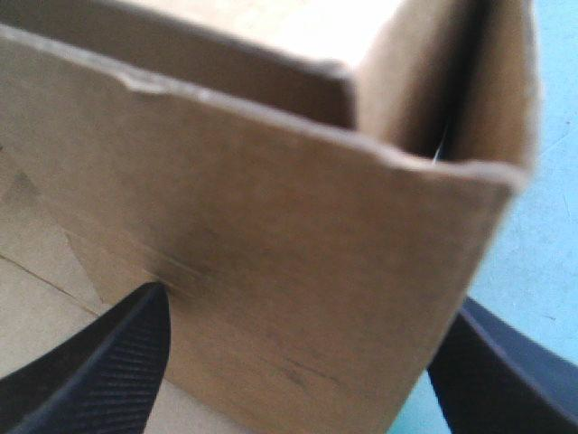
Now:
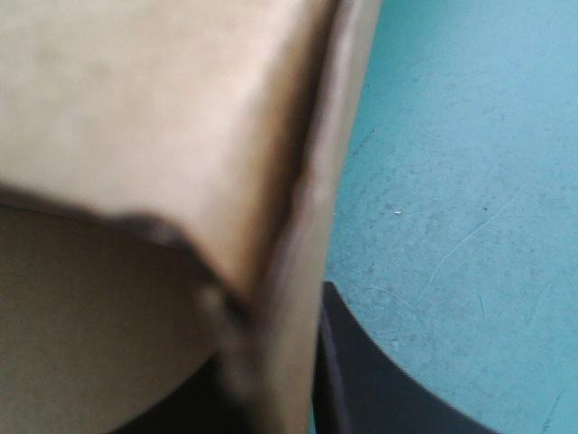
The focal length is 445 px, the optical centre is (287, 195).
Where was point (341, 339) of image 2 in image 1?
on the gripper
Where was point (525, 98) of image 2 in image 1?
out of view
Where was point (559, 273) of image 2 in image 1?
out of view
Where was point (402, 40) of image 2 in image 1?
out of view
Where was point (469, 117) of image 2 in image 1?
[539, 46]
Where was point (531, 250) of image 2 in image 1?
out of view
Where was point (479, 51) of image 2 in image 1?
out of view
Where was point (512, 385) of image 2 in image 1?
out of view
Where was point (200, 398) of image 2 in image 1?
on the gripper
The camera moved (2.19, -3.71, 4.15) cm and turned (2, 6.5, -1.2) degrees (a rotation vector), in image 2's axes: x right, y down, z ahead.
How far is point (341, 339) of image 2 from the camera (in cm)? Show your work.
In image 1: it moves with the camera, so can't triangulate
Depth by eye: about 8.8 cm
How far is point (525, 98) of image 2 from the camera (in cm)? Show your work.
In image 1: out of view, so can't triangulate
Depth by eye: about 29.2 cm
